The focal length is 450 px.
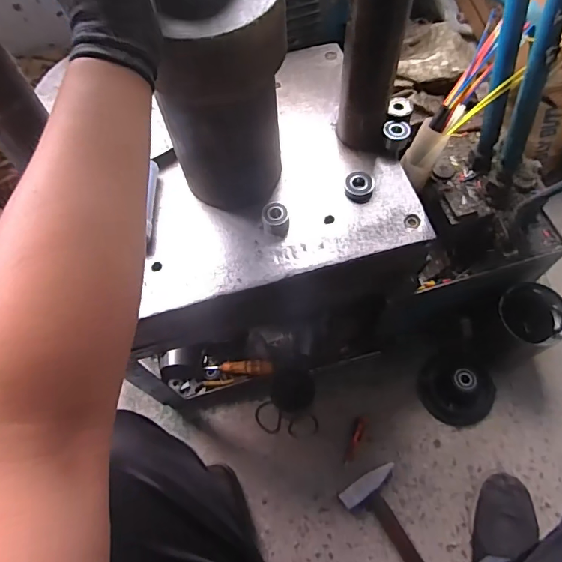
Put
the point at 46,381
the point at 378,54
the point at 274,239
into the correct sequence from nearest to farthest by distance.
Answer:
the point at 46,381 < the point at 378,54 < the point at 274,239

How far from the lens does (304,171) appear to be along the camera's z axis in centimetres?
61.8

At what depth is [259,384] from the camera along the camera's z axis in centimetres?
94.4

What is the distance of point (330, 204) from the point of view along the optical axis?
1.941 ft

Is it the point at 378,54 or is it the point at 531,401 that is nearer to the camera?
the point at 378,54

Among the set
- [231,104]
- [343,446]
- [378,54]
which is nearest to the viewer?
[231,104]

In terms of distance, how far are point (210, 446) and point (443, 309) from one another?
54.3 cm

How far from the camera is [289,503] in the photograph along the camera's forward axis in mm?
846

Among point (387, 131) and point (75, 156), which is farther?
point (387, 131)

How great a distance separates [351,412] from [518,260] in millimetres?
412

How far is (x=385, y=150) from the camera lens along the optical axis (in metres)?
0.615

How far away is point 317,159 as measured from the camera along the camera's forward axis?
2.064ft

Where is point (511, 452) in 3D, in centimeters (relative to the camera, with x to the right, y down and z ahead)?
(43.9, 32.8, 87.1)

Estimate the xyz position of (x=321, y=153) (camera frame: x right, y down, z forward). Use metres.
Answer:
(0.057, -0.179, 0.633)

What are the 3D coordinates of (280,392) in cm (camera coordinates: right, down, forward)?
(-0.1, 20.9, 85.1)

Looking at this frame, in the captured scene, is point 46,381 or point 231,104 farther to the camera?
point 231,104

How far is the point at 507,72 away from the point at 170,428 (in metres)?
0.847

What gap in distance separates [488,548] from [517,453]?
0.644 feet

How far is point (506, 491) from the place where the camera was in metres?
0.804

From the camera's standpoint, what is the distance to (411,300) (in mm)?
910

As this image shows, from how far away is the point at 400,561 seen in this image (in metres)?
0.804

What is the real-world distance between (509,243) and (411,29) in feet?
1.652

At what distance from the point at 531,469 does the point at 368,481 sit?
1.026 feet
